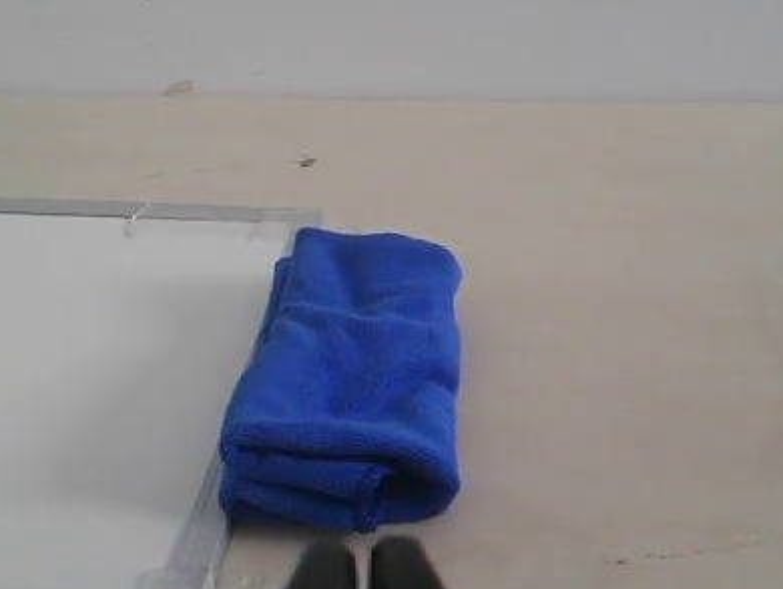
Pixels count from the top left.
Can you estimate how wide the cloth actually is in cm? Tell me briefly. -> 9.0 centimeters wide.
